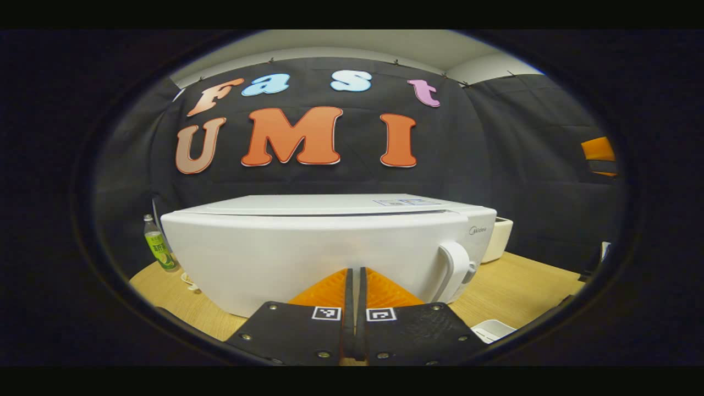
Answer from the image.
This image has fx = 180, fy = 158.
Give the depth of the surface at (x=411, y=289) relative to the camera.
15.4 cm.

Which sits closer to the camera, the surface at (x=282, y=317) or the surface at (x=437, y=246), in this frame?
The surface at (x=282, y=317).

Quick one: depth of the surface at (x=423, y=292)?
15.8 cm.

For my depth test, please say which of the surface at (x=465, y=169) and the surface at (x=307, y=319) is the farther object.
The surface at (x=465, y=169).

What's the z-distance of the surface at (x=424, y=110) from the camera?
66.7 cm.

